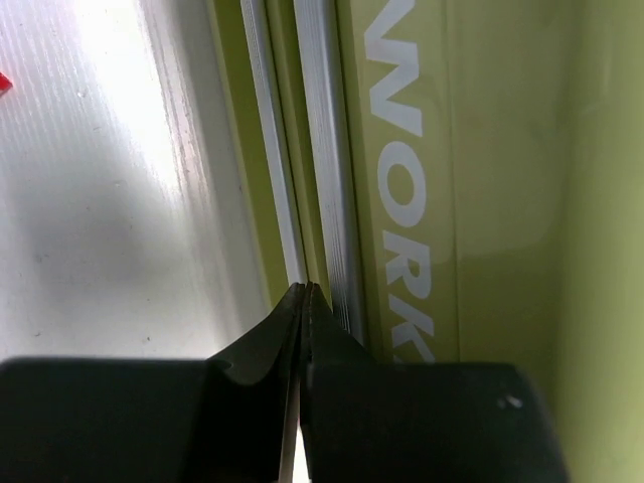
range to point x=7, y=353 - 0.199 m
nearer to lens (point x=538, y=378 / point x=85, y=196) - Point x=538, y=378
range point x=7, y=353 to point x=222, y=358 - 0.188 m
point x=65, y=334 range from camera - 0.208 m
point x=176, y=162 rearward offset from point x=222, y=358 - 0.130 m
